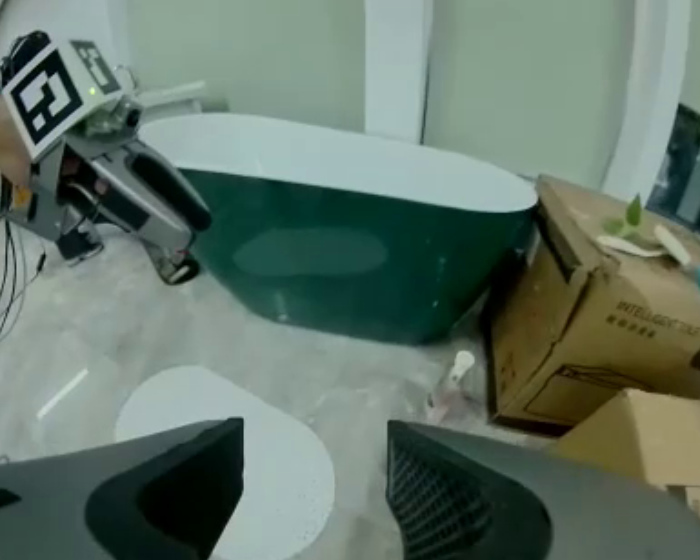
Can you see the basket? no
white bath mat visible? yes
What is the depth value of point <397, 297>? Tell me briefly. That's 0.713 m.
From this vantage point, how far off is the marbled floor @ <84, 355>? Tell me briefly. It's roughly 0.726 m from the lens.
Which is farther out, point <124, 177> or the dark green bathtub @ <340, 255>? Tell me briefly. Probably the dark green bathtub @ <340, 255>.
